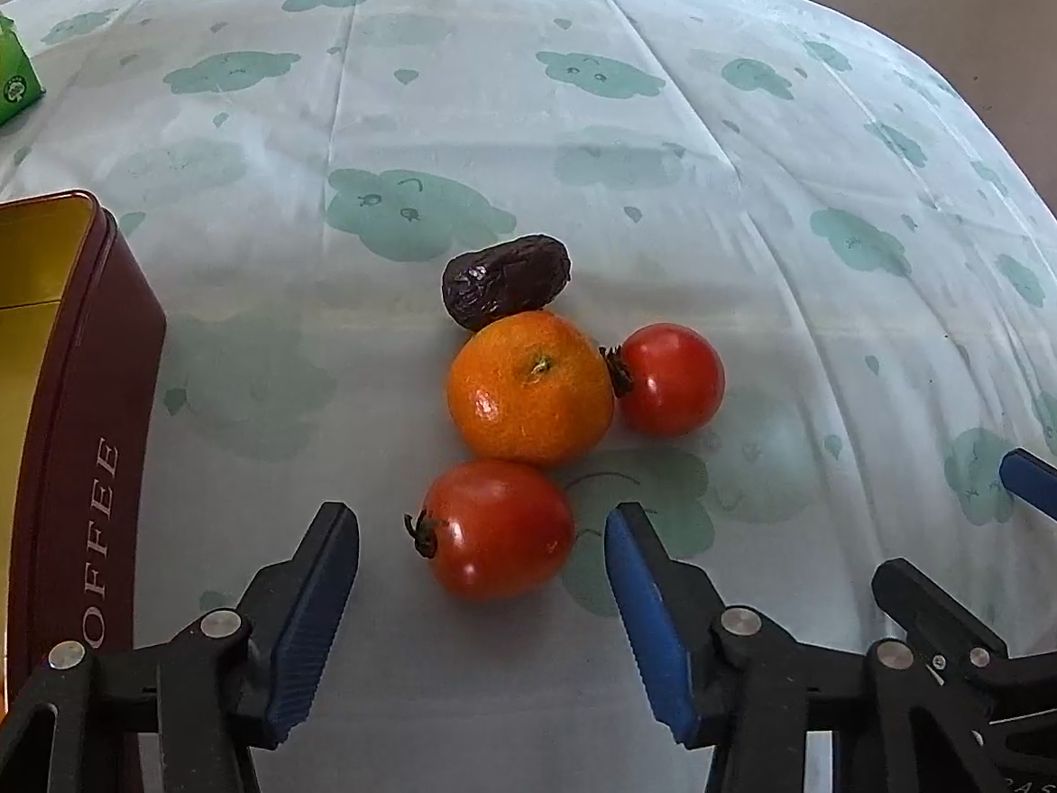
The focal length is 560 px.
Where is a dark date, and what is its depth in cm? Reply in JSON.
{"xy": [507, 281], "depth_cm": 14.2}
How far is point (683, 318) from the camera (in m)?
0.176
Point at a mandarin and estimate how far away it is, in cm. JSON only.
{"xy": [530, 388], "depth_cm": 12.3}
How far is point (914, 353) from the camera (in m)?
0.185
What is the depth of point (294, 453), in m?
0.140
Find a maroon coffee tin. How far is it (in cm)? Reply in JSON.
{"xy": [83, 410], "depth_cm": 10.0}
